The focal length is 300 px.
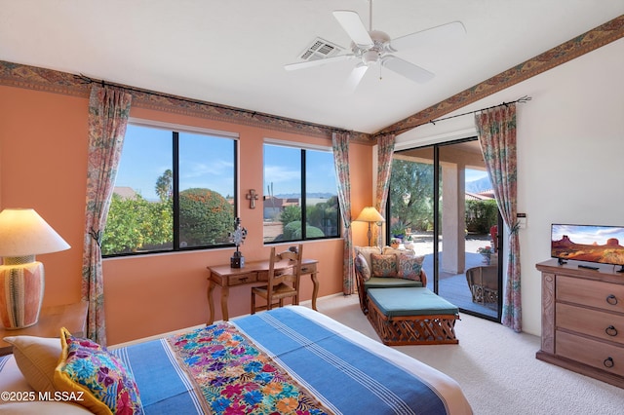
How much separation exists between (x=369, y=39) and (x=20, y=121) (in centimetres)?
306

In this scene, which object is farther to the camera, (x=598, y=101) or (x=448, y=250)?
(x=448, y=250)

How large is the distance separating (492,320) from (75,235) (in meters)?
4.81

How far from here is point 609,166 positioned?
114 inches

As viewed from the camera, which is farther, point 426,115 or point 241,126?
point 426,115

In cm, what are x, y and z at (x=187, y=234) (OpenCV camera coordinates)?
(-149, 32, 355)

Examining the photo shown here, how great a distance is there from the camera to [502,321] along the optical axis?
356 cm

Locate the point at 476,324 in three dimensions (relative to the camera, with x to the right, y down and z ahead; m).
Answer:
(2.04, 1.46, 3.66)

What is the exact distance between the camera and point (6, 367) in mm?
1316

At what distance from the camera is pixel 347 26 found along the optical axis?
1771 millimetres

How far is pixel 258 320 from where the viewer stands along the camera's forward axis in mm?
2176

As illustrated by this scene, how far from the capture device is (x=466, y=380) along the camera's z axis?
249cm

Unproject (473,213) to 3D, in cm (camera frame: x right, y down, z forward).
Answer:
(224, 9, 409)

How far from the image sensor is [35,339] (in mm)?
1216

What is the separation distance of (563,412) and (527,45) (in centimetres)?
335

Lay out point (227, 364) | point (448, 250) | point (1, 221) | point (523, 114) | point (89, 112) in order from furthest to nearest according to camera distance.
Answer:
point (448, 250)
point (523, 114)
point (89, 112)
point (1, 221)
point (227, 364)

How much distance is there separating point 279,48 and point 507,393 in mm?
3473

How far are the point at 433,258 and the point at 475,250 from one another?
648 millimetres

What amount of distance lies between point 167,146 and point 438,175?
12.3 ft

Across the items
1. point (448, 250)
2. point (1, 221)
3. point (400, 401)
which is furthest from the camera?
point (448, 250)

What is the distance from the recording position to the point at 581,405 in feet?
7.12

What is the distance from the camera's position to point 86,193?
288cm
